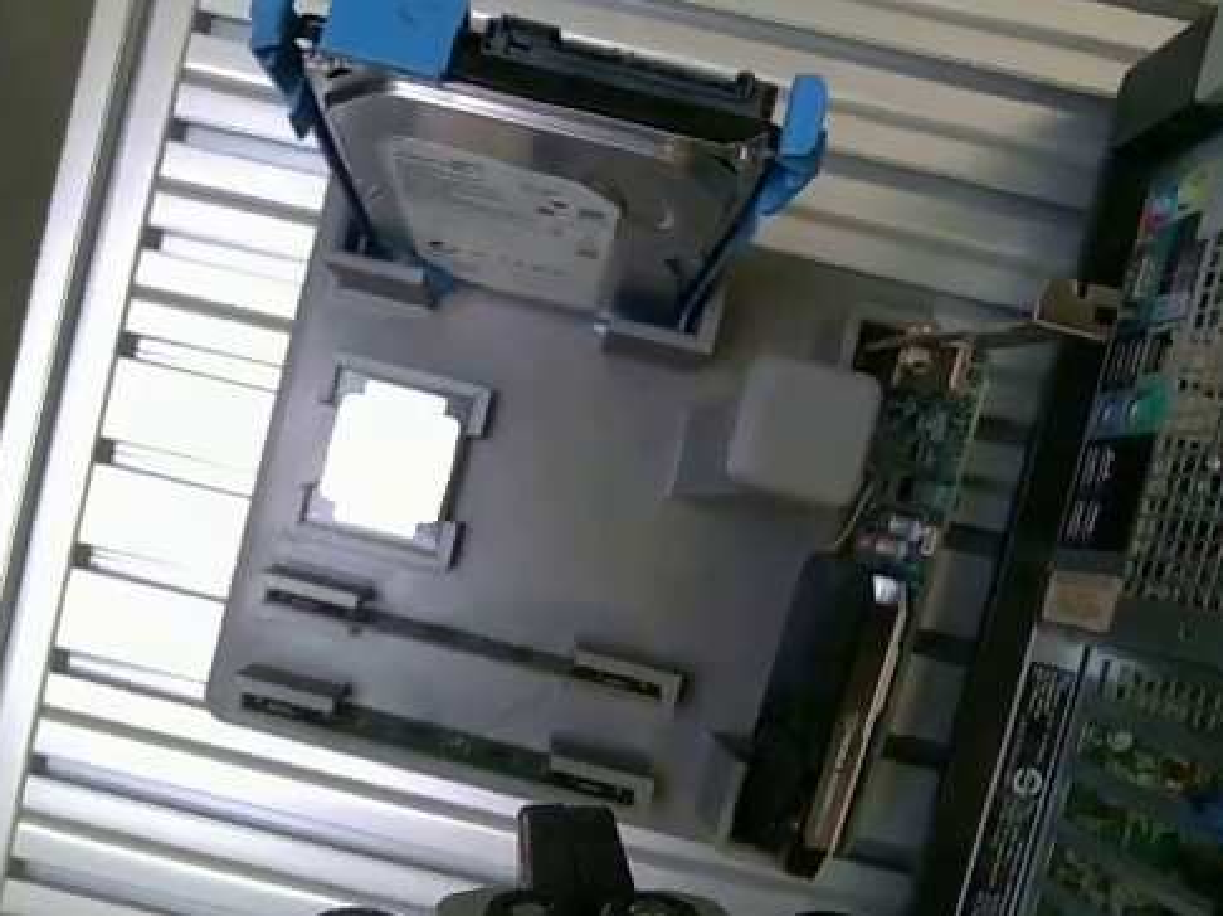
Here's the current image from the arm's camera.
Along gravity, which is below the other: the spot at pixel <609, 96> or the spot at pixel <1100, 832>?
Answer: spot at pixel <1100, 832>
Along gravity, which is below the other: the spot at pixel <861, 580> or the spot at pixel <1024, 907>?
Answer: spot at pixel <1024, 907>
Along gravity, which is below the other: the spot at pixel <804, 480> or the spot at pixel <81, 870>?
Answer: spot at pixel <81, 870>
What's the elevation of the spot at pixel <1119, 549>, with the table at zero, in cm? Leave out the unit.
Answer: 4.8
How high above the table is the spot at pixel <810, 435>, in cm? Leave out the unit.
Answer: 14.1
